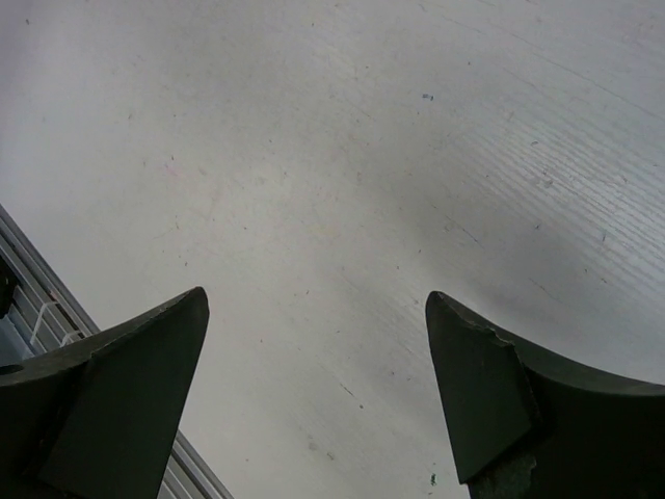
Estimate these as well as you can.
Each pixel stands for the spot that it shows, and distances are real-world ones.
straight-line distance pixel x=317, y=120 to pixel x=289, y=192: 2in
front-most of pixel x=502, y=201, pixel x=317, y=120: Pixel x=502, y=201
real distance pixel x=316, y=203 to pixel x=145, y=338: 7in
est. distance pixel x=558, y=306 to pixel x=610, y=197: 2in
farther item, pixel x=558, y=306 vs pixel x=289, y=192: Pixel x=289, y=192
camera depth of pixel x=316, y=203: 11in
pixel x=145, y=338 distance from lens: 4in
